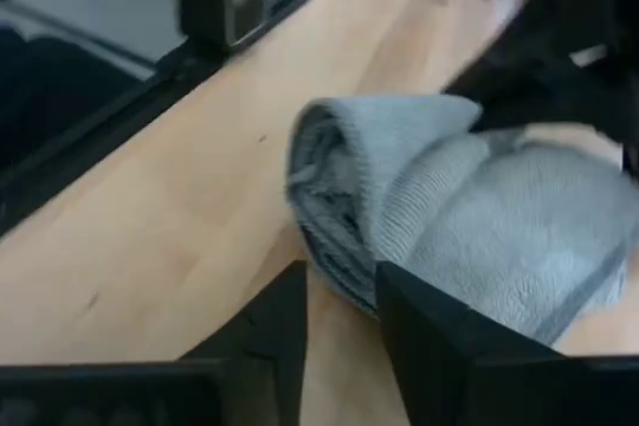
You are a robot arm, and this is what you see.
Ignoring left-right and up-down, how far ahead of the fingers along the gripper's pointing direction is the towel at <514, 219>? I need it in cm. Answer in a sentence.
That'd be 3.5 centimeters.
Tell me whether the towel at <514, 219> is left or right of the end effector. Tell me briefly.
Right, judging by the image.
